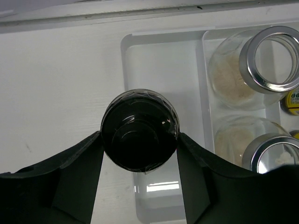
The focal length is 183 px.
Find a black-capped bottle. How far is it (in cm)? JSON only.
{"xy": [139, 130], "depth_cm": 11.8}
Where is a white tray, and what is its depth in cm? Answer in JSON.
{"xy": [125, 41], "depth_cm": 27.3}
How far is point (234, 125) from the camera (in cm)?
25.8
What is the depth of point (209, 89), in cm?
29.0
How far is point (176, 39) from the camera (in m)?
0.283
